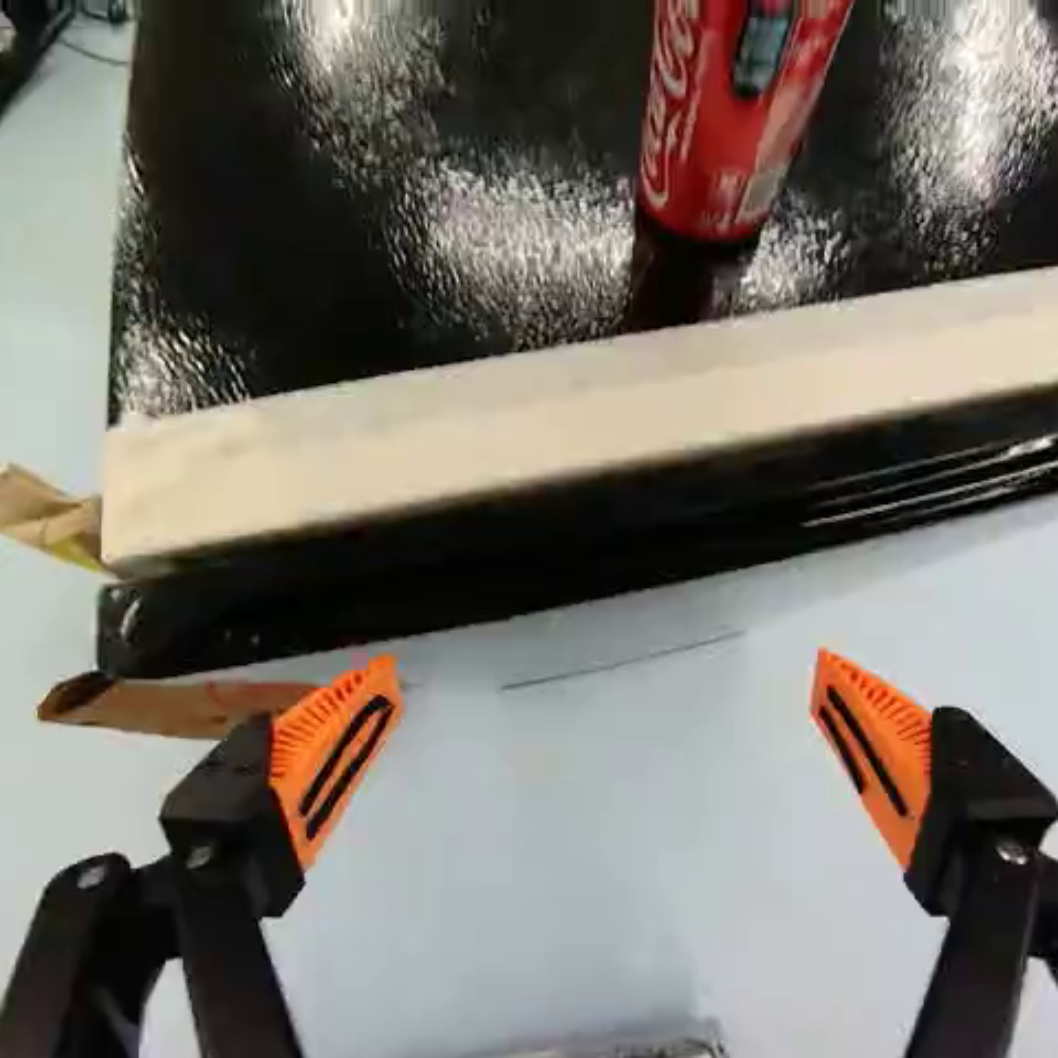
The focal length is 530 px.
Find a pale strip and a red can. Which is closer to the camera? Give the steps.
Pale strip: at (386, 446), depth ≈ 18.7 cm
Red can: at (739, 67), depth ≈ 15.5 cm
Depths: 15.5 < 18.7
Closer to the camera: red can
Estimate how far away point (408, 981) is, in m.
0.815
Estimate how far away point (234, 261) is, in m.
0.213
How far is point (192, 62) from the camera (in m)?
0.237
